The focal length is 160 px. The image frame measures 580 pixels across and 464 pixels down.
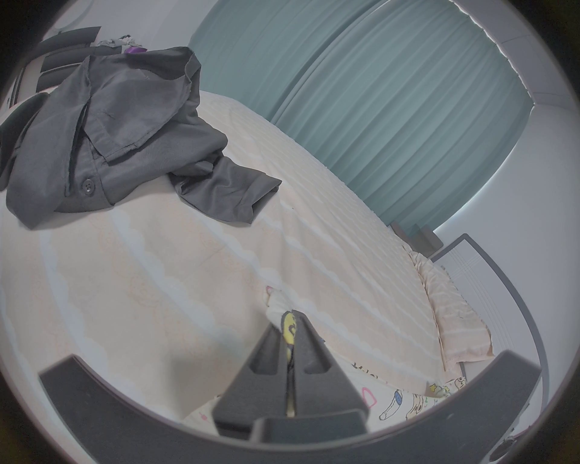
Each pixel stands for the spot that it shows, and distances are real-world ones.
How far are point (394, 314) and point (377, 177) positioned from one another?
117.3 cm

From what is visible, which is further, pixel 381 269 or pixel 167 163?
pixel 381 269

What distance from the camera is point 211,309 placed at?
0.354 feet

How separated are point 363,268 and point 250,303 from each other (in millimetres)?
269

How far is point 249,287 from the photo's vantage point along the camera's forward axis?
14.0 centimetres

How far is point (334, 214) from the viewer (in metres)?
0.425

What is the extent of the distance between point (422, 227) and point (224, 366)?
5.724ft

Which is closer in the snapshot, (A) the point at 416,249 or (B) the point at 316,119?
(B) the point at 316,119

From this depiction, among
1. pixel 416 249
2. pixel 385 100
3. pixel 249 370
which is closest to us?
pixel 249 370

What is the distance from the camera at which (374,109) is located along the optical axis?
895 millimetres

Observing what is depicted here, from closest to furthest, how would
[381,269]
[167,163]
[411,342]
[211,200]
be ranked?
[167,163] → [211,200] → [411,342] → [381,269]

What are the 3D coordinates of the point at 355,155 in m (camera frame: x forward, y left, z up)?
(1.105, -0.520, 0.609)

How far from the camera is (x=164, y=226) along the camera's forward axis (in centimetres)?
12.5

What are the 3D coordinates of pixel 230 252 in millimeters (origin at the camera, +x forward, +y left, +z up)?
(154, 60, -20)

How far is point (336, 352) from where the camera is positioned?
14.4 centimetres

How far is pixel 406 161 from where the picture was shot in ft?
3.287

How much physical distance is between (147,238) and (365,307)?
30.4cm

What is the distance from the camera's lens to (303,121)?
3.557 ft

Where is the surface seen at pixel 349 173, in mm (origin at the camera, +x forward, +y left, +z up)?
(1190, -488, 478)

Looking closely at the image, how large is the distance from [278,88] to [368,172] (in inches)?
39.57

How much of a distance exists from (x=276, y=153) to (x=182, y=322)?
50.4 cm

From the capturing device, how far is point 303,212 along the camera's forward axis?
0.308m

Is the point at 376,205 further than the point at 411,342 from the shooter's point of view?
Yes
